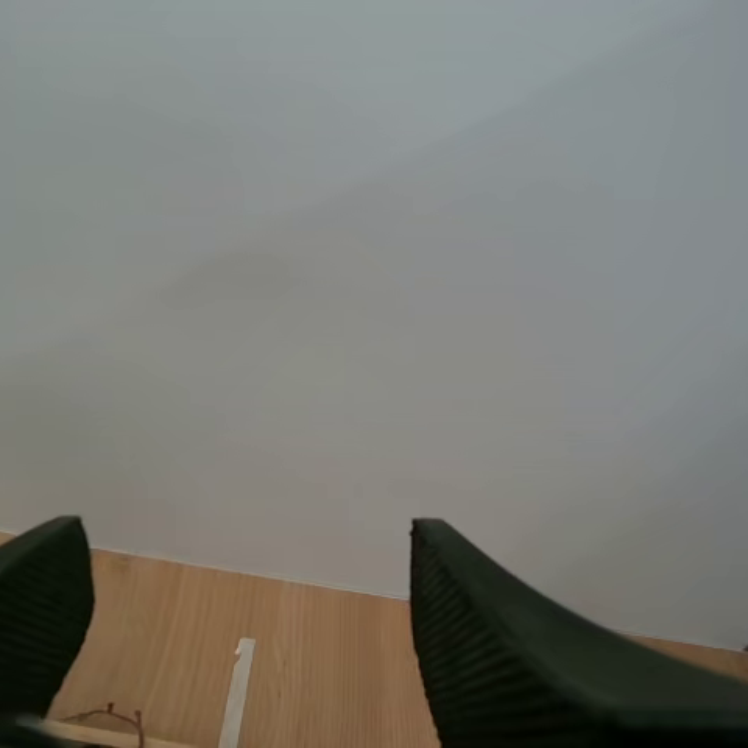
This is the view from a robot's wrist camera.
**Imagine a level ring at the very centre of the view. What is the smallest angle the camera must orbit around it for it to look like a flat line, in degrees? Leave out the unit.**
32

